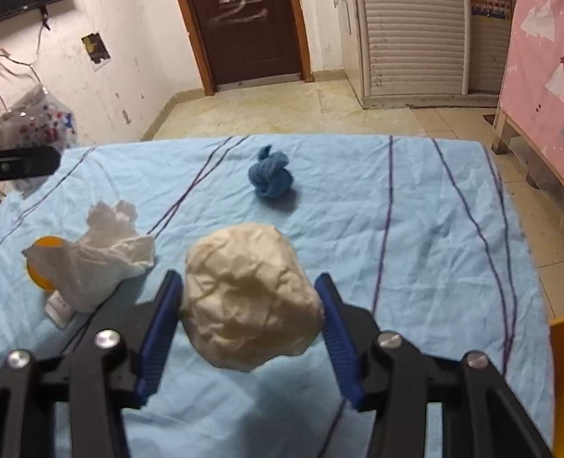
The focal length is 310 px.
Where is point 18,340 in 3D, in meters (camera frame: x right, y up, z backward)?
(-0.196, -0.091, -0.163)

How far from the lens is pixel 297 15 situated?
1923 millimetres

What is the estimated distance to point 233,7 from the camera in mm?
1921

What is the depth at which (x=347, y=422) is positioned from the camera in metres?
0.12

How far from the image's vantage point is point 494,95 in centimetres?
169.2

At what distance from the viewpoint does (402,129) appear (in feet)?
5.42

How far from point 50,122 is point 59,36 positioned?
1.57 m

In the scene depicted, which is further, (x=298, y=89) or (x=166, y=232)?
(x=298, y=89)

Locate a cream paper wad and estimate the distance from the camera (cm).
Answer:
[250, 313], 9.5 cm

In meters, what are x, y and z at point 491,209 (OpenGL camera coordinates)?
(0.159, 0.011, -0.197)

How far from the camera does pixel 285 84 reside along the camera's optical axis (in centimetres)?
232.3

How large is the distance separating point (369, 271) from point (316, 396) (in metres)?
0.08

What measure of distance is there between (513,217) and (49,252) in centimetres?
32.2

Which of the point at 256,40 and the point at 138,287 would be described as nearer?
the point at 138,287

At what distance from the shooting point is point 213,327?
0.10 metres

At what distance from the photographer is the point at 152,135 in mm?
2010

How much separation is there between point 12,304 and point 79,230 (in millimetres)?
98

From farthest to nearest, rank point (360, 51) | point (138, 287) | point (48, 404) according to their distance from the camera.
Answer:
point (360, 51) > point (138, 287) > point (48, 404)
